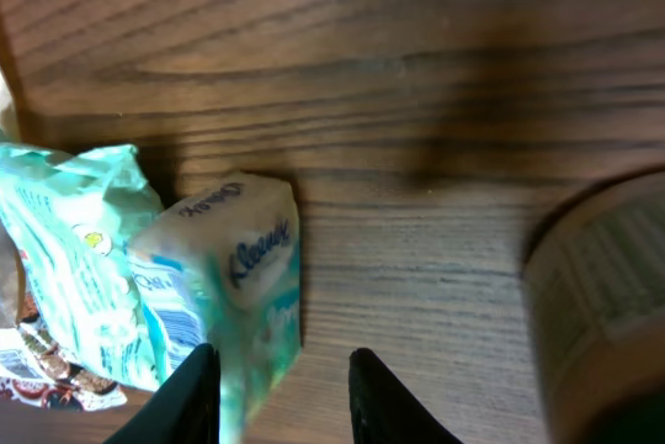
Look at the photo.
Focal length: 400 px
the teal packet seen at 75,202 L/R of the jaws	Left
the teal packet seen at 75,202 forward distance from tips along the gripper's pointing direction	0.032 meters
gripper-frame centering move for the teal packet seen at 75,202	Left 0.062 meters; up 0.029 meters
